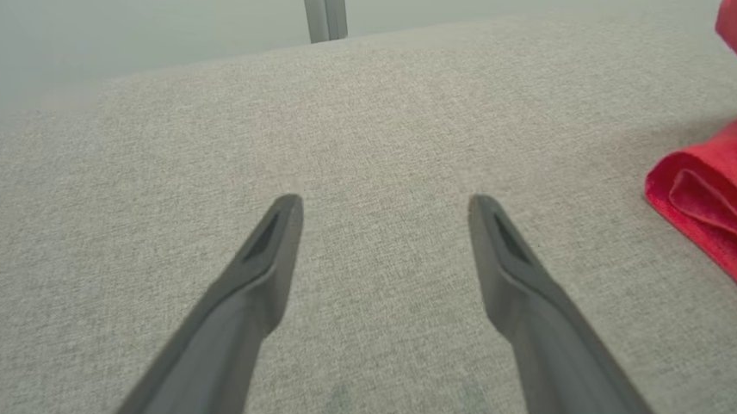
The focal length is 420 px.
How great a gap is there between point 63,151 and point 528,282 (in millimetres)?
304

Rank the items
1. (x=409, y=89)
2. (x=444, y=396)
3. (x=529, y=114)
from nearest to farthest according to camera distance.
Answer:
(x=444, y=396), (x=529, y=114), (x=409, y=89)

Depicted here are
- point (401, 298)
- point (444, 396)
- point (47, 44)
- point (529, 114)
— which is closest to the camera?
point (444, 396)

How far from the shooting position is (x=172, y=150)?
0.260 metres

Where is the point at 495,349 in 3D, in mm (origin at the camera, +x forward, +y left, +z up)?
(160, -48, -53)

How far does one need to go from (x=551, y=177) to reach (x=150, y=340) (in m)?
0.202

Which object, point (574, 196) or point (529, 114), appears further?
point (529, 114)

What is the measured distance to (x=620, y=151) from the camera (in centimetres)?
23.3

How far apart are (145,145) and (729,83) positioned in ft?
1.312

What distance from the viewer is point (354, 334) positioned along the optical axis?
16.7cm

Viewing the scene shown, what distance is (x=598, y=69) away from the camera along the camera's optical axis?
305 millimetres

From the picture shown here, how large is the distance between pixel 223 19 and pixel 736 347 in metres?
0.708

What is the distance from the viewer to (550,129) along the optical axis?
25.0 centimetres

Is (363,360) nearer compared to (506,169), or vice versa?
(363,360)

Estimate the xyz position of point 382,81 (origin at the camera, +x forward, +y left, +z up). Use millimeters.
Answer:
(309, -11, 94)

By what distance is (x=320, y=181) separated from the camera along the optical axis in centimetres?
22.9

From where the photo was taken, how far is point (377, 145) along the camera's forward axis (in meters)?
0.248

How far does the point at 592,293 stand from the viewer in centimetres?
17.3

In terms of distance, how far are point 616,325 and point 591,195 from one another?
0.230ft

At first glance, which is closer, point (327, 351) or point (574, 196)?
point (327, 351)

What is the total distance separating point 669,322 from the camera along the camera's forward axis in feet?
0.537

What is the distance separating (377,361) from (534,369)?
0.096 meters

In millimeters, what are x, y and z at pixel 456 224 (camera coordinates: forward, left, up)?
(201, -42, -8)
